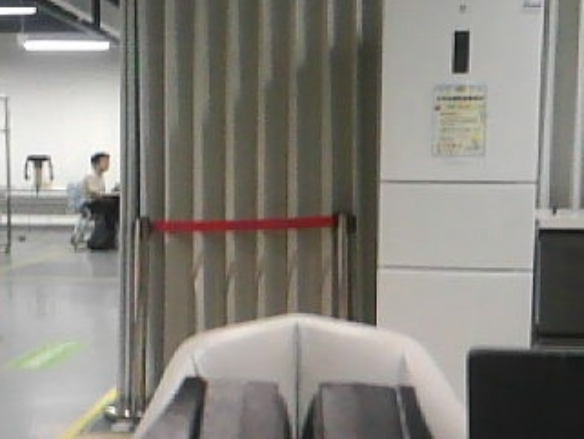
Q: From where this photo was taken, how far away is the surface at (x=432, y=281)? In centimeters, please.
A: Approximately 334.2 cm.
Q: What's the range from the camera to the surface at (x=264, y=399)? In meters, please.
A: Approximately 0.110 m.
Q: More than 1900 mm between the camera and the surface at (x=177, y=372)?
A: no
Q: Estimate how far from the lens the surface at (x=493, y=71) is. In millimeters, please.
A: Roughly 3264 mm from the viewpoint.
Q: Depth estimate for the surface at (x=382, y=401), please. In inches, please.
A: Estimated at 4.3 in.
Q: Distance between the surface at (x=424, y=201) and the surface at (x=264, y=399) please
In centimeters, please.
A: Close to 325.8 cm.
